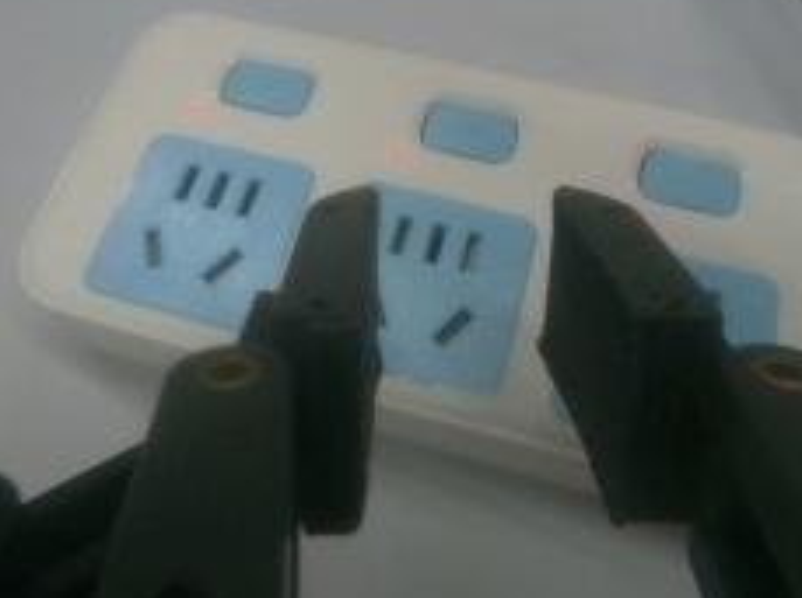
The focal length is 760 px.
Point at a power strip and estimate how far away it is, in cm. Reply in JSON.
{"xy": [257, 117], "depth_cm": 15.1}
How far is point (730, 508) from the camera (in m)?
0.065
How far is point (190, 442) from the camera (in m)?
0.061
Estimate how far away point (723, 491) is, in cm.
6.7
